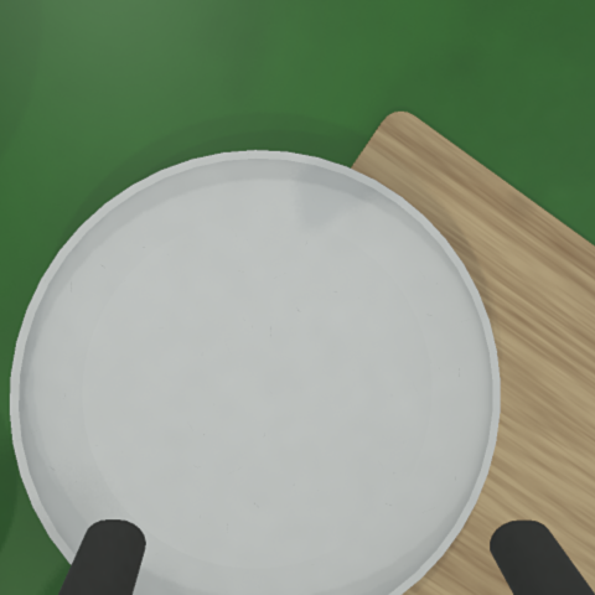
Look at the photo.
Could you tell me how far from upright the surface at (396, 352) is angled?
About 90°.
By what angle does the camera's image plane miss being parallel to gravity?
About 81°.
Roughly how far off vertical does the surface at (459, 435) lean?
About 68°.
